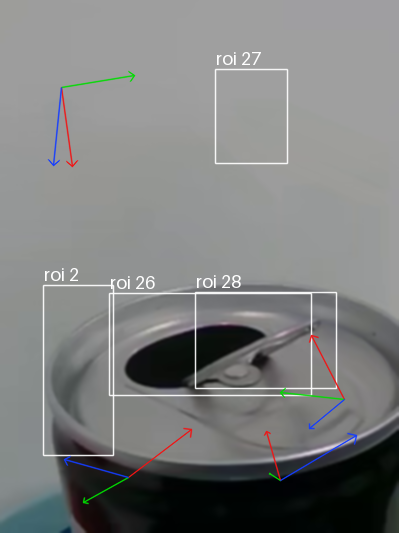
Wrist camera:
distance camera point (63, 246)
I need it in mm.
350 mm

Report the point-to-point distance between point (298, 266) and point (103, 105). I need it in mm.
205 mm

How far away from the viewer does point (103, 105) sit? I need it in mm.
344 mm

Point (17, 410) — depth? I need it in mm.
358 mm

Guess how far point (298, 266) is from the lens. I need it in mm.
486 mm

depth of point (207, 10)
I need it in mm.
371 mm

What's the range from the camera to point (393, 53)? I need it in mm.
490 mm

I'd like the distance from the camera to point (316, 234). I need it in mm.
489 mm

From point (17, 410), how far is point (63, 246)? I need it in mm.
94 mm

